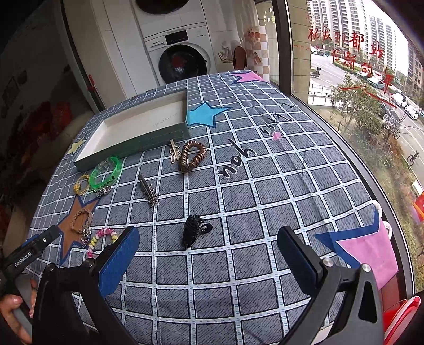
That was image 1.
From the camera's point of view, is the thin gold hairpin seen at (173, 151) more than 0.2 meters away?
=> Yes.
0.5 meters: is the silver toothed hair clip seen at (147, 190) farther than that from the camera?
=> No.
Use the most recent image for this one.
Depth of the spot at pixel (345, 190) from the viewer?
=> Roughly 0.161 meters.
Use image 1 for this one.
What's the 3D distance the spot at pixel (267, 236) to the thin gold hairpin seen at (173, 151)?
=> Roughly 0.197 meters.
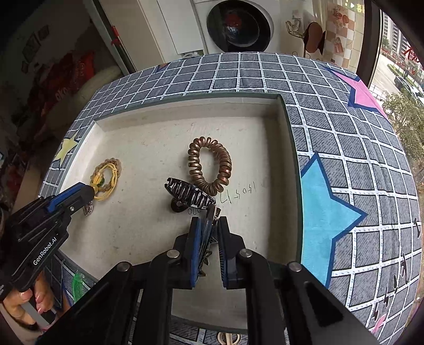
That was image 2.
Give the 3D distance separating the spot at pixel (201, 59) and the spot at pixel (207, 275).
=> Roughly 0.398 meters.
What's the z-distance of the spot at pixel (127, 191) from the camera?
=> Roughly 0.168 meters.
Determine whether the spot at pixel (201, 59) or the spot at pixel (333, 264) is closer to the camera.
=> The spot at pixel (333, 264).
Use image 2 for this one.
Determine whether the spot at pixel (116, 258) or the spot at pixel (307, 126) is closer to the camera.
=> The spot at pixel (116, 258).
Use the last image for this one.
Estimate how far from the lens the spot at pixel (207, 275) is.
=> Roughly 0.115 meters.
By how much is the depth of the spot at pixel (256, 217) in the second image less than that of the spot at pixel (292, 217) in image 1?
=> 0.037 meters.
